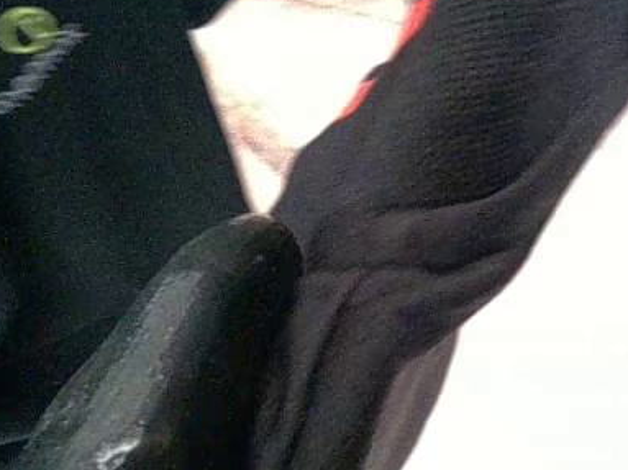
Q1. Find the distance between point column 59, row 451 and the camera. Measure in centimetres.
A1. 5.9cm

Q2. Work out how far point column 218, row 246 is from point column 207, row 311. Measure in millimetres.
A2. 12mm

